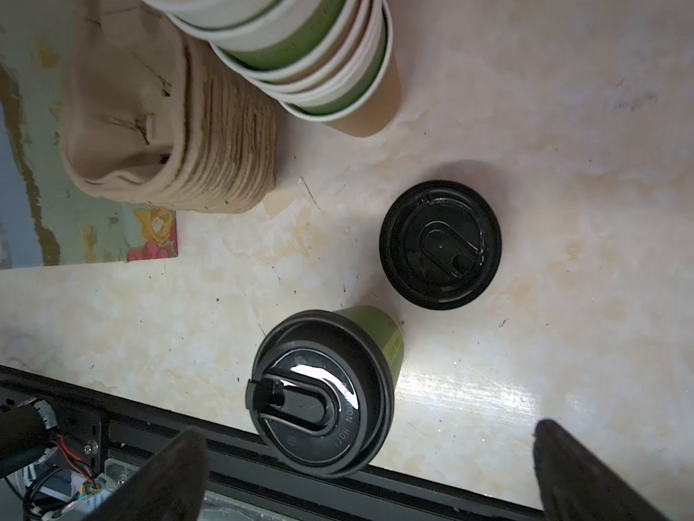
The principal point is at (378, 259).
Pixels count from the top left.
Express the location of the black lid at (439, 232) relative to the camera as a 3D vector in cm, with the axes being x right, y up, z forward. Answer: 5.5, 1.2, 27.4
